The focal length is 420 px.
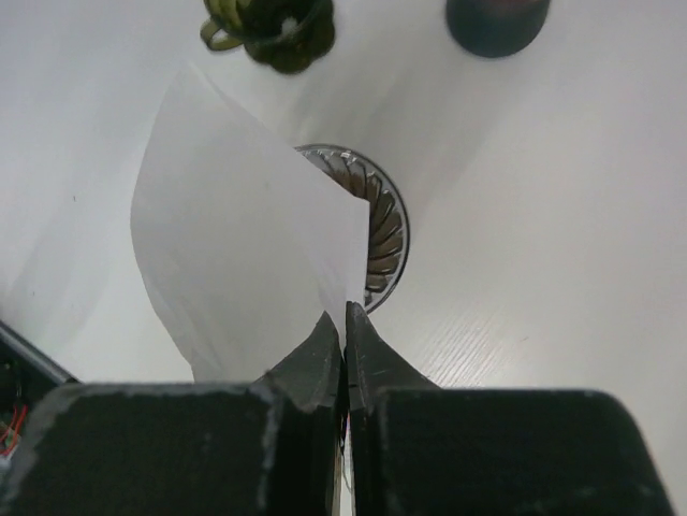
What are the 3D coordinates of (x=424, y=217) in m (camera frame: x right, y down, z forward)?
(0.072, -0.041, 0.401)

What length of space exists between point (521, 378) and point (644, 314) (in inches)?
4.92

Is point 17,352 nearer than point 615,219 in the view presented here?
No

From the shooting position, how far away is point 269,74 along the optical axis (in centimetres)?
41.4

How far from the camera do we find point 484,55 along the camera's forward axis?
38.2 centimetres

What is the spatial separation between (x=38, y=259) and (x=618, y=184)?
59.9 cm

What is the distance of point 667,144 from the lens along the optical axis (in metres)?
0.369

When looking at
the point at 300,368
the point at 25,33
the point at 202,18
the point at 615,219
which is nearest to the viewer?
the point at 300,368

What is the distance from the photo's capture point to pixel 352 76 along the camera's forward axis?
0.403 m

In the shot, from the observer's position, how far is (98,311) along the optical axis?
45.3cm

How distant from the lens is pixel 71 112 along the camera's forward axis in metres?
0.446

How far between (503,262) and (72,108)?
0.475 metres

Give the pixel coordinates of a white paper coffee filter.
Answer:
(247, 258)

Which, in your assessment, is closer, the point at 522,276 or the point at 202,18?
the point at 522,276

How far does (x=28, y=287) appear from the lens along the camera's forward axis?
46.4 cm

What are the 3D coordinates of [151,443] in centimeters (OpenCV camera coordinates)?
(-1.5, 1.4, 3.2)

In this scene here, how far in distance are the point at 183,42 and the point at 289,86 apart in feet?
0.402

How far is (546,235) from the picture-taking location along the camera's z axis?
387mm
